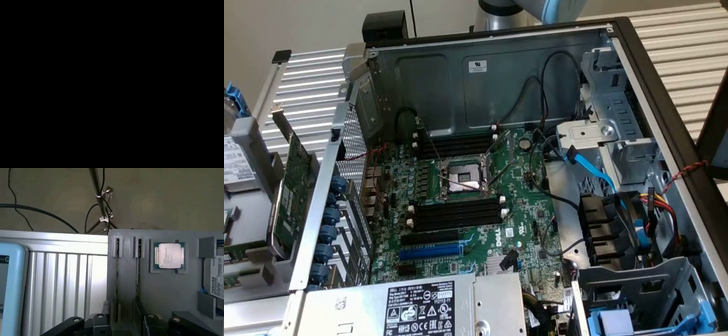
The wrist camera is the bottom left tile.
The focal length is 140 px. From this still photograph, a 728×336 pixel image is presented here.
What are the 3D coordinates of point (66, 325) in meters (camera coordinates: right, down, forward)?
(-0.028, 0.045, 0.085)

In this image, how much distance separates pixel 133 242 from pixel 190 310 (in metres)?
0.158

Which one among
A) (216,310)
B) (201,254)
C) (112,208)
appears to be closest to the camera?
(216,310)

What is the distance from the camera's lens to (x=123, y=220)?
1.108m

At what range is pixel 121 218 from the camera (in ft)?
3.636

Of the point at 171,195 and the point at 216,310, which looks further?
the point at 171,195

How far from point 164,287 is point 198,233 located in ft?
0.374

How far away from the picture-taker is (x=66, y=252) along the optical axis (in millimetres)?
252

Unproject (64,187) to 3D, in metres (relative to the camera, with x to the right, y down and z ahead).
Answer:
(-0.388, -0.538, 1.116)

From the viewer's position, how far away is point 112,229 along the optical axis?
24.3 cm

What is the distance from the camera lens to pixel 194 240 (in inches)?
9.51

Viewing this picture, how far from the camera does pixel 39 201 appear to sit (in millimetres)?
1116

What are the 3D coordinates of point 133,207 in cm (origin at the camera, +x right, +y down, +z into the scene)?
(17.9, -37.7, 111.3)

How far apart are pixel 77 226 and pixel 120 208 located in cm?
37.5

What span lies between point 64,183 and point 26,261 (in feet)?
3.568

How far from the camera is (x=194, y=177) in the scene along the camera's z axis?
112.1cm

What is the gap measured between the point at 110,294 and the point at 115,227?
1.983 feet

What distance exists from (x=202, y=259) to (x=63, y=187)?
1.173 m

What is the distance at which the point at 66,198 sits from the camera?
3.657ft

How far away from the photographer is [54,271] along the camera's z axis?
25.2cm

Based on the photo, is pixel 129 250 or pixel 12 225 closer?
pixel 129 250

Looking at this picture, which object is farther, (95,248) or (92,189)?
(92,189)

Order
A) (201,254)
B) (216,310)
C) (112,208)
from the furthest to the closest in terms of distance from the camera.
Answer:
(112,208) → (201,254) → (216,310)
